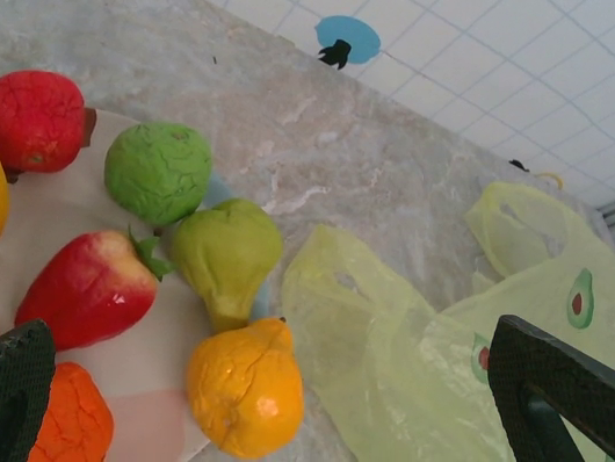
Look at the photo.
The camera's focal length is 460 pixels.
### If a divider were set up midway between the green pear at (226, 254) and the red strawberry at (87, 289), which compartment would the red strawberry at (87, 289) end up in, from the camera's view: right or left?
Left

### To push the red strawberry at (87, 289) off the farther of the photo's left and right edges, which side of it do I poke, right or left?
Left

